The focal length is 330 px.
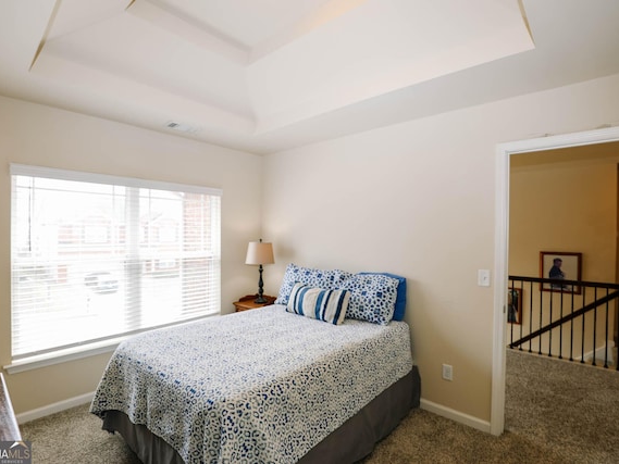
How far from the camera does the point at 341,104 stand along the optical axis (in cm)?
255

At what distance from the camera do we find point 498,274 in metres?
2.40

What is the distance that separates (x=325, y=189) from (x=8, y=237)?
264 cm

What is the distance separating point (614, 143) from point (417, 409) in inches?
139

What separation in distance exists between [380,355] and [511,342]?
10.4ft

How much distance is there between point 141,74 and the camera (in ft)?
7.96

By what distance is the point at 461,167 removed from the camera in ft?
8.48

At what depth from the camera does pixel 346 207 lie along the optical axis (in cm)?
330

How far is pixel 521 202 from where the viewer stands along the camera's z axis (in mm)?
4918

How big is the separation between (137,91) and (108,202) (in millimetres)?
1014

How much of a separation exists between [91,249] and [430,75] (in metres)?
2.94

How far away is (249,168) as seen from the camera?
4.02 m

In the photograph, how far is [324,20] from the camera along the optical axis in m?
2.09

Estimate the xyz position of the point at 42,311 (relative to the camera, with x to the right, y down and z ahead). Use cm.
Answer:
(-208, 62, 258)

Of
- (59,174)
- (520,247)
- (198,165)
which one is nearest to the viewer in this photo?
(59,174)

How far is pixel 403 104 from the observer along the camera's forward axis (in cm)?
250

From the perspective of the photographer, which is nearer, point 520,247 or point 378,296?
point 378,296

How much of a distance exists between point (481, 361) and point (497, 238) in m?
0.93

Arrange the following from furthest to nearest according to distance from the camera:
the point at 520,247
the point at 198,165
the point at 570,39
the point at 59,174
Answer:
the point at 520,247 → the point at 198,165 → the point at 59,174 → the point at 570,39

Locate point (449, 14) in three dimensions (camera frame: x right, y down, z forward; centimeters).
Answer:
(80, -123, 187)

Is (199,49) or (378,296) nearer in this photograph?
(199,49)

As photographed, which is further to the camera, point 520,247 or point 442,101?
point 520,247

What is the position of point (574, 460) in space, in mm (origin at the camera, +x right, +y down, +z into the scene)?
(1689, 1453, 2098)
